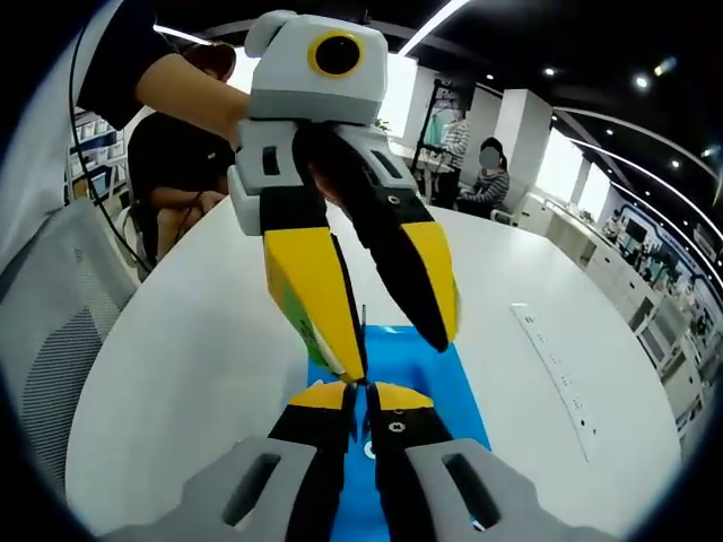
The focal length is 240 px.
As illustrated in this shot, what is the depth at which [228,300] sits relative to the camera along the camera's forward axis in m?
0.249

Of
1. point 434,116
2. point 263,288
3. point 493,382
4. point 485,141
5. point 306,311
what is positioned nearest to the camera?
point 306,311

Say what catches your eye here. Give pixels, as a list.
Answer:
- thin tweezers [365, 395]

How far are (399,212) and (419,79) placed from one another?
15.123 ft

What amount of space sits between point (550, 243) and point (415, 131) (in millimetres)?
3756

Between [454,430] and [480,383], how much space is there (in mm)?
86

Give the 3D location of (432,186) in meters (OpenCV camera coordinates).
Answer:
(0.658, -0.848, 2.095)

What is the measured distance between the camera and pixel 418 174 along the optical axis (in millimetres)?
2063

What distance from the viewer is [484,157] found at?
1.661m

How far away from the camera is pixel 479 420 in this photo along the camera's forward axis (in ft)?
0.433

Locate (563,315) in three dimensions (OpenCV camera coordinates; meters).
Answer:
(0.404, 0.080, 0.351)

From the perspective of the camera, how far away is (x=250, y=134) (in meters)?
0.090

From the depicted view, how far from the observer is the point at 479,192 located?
1.812 metres

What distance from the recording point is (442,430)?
2.51 inches

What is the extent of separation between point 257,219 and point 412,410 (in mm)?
92

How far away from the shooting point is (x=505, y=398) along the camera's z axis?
202mm

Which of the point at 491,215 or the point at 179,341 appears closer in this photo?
the point at 179,341

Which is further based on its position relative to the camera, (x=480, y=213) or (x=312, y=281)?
(x=480, y=213)
